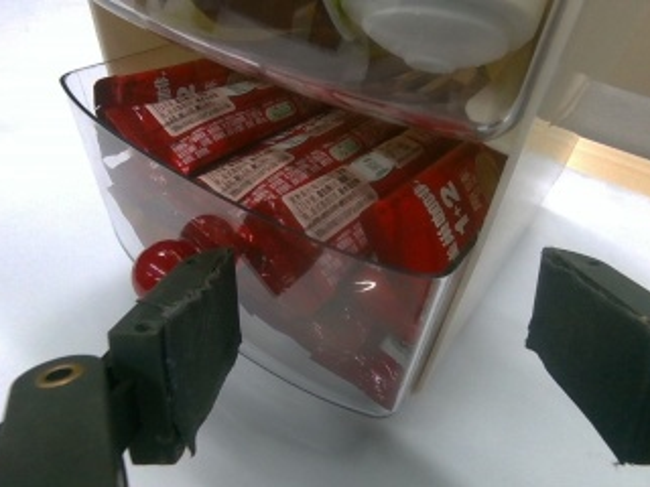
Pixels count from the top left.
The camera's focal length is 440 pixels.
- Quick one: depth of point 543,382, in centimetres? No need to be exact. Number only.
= 16
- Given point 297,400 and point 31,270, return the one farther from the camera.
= point 31,270
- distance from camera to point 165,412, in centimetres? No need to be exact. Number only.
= 7
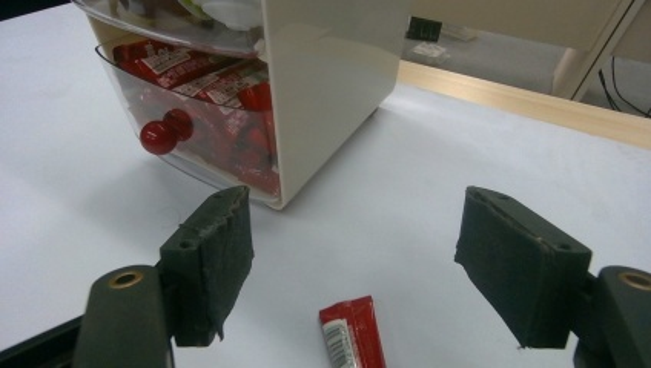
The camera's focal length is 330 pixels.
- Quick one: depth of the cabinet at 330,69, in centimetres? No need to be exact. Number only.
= 17
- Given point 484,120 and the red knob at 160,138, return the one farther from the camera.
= point 484,120
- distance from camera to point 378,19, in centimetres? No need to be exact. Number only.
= 20
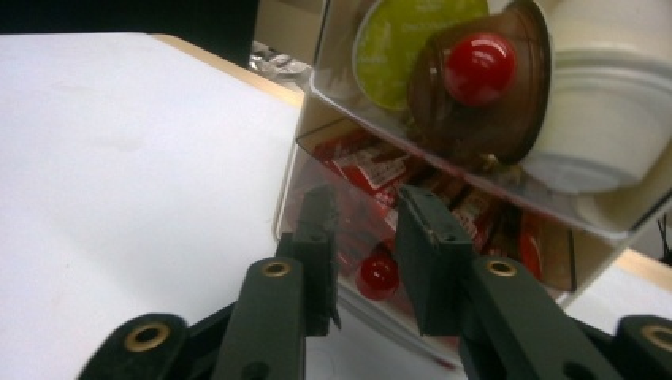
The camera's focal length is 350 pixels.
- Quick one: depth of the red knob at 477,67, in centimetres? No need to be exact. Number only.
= 9
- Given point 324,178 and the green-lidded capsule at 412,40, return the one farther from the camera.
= point 324,178
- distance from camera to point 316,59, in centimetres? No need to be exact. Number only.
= 13
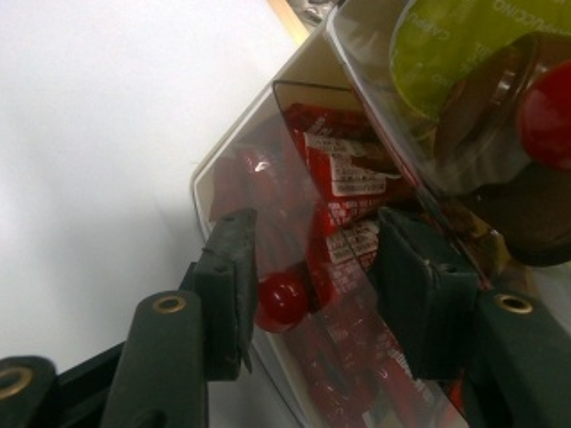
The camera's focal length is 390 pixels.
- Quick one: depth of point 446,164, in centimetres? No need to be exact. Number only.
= 9
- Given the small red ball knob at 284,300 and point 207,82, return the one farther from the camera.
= point 207,82
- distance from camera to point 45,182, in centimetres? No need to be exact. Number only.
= 15
